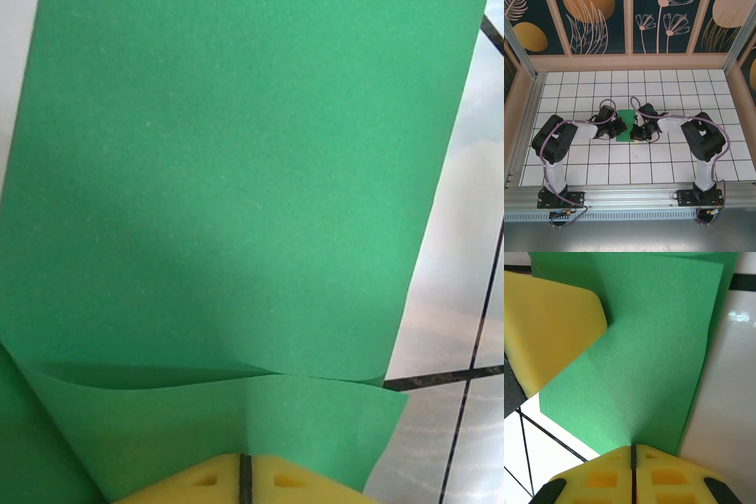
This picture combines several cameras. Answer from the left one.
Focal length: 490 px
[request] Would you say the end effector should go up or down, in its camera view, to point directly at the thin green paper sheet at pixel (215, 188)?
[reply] Up, in the camera frame.
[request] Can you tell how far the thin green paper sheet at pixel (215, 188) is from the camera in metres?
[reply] 0.079 metres or so.
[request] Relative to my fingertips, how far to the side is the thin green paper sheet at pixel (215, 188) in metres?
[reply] 0.005 metres left to line up with the thin green paper sheet at pixel (215, 188).
